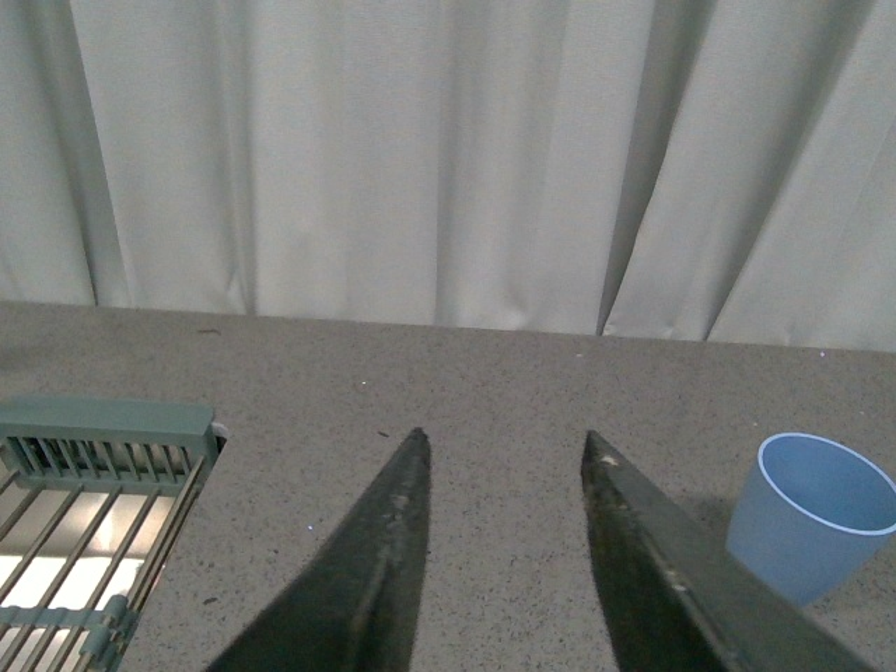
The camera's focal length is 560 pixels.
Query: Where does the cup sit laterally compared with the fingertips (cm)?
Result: Right: 23.6 cm
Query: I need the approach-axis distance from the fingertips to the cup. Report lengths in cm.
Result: 19.1 cm
